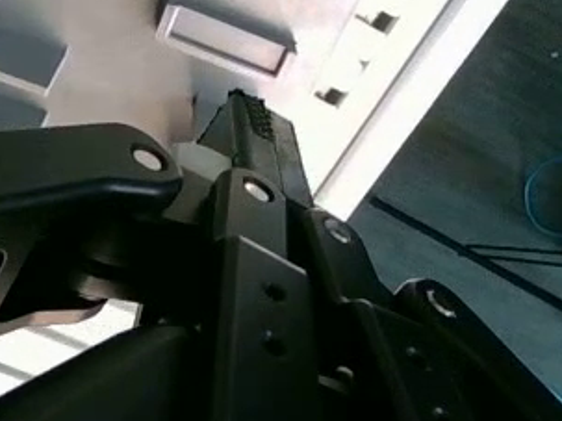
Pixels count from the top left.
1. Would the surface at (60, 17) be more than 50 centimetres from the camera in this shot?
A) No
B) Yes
A
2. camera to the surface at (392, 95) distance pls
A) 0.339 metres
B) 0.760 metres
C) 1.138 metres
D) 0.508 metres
A
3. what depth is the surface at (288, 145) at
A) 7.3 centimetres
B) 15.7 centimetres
B
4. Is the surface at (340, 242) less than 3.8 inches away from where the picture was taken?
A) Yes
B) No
B
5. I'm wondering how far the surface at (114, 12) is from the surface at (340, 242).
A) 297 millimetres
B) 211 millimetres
B
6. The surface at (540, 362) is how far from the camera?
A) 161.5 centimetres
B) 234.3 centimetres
A
